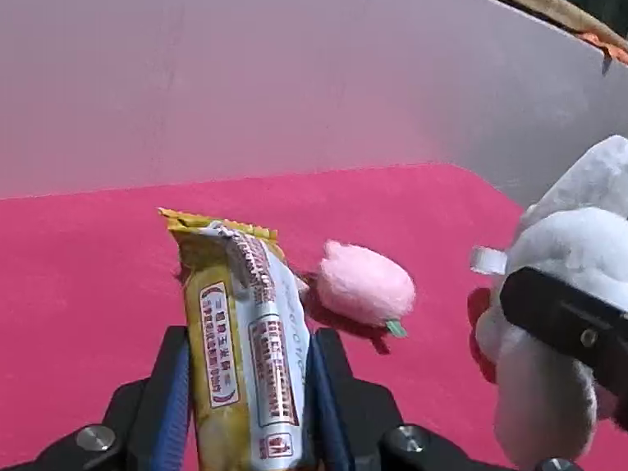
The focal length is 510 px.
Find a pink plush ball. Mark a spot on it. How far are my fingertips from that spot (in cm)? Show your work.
Where the fingertips would meet: pixel (252, 341), depth ≈ 13.1 cm
Pink plush ball: pixel (367, 290), depth ≈ 34.6 cm
Ahead = object depth - fingertip depth = 34.6 - 13.1 = 21.5 cm
Right of the fingertips ≈ 8.1 cm
Down from the fingertips ≈ 2.2 cm
Straight-line distance = √(ahead² + right² + down²) = √(21.5² + 8.1² + 2.2²) = 23.1 cm
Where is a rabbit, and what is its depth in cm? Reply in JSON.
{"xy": [585, 282], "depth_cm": 12.8}
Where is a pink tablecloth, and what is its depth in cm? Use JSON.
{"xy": [93, 298], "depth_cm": 32.8}
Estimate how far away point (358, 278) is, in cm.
35.0
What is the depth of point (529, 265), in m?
0.147
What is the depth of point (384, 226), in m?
0.497
